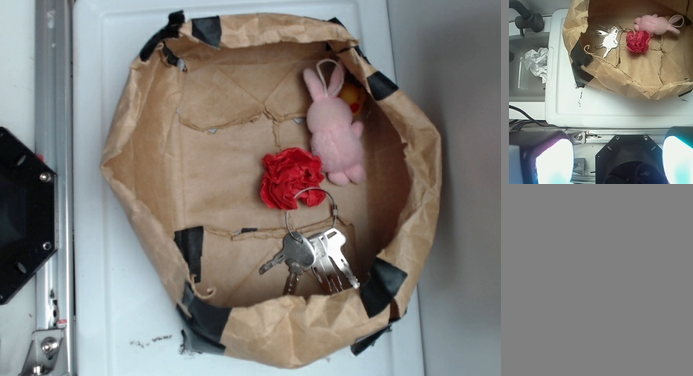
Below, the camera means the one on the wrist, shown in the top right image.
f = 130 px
The camera's distance to the red rosette at 637,41 comes out to 10 inches.
Measured across, the red rosette at 637,41 comes to 2 inches.
The distance between the lens and the pink bunny at 656,23 is 11 inches.
